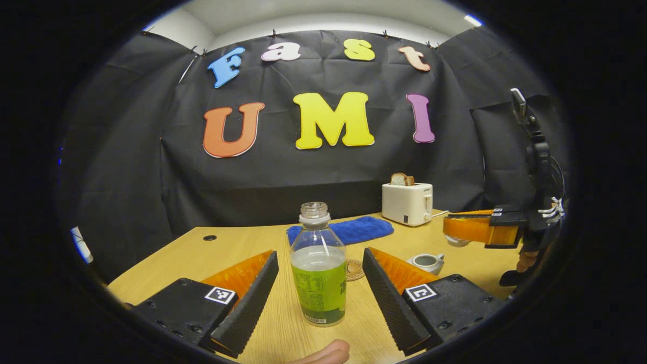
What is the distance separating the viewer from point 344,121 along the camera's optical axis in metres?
0.65

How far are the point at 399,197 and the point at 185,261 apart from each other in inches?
27.60

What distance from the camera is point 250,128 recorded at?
2.016ft

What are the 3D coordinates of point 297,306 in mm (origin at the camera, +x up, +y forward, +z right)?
(-219, 192, -38)

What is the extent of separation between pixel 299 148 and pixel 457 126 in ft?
2.64

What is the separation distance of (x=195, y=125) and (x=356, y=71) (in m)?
0.82

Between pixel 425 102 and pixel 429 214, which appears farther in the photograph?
pixel 425 102

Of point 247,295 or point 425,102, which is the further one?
point 425,102

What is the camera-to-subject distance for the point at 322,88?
2.098ft

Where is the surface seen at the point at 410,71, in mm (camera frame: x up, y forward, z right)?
(718, 681, 508)

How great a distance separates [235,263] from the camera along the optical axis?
0.32m

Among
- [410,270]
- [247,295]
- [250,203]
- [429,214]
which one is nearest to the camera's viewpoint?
[247,295]

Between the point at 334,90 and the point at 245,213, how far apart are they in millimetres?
700

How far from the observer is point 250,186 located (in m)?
0.60

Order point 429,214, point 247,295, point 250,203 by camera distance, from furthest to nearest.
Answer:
point 250,203 > point 429,214 > point 247,295

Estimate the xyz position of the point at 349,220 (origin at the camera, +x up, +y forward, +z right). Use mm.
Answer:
(-171, 650, 102)

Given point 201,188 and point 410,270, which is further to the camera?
point 201,188

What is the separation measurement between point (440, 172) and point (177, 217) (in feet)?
4.11

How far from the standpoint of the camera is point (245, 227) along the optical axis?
2.050 feet

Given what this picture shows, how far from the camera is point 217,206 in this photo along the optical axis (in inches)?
23.38

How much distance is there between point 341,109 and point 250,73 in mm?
511

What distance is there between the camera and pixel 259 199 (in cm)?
61.5

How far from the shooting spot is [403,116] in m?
0.68
